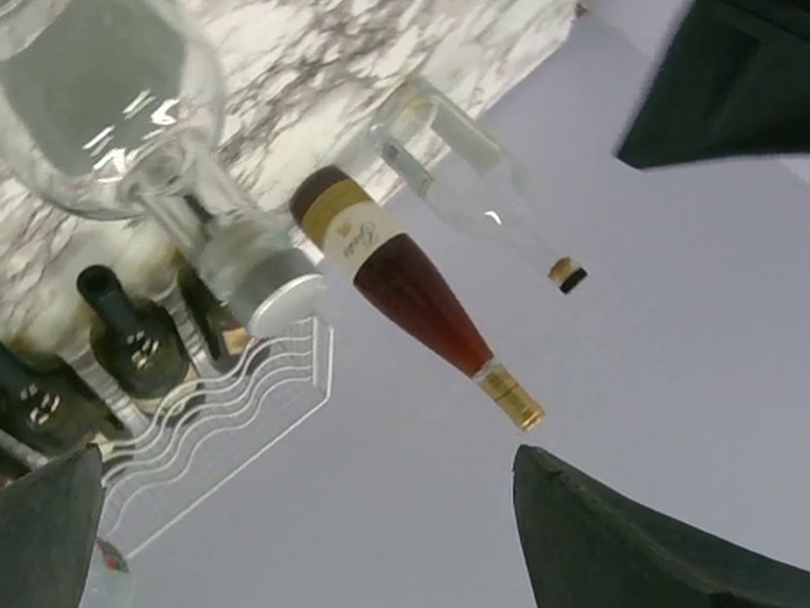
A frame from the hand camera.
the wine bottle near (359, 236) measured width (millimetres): 61
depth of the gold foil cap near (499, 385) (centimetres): 64.6
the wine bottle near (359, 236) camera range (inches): 26.2
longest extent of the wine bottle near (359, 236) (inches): 12.8
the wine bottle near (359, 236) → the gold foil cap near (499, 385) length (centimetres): 19.5
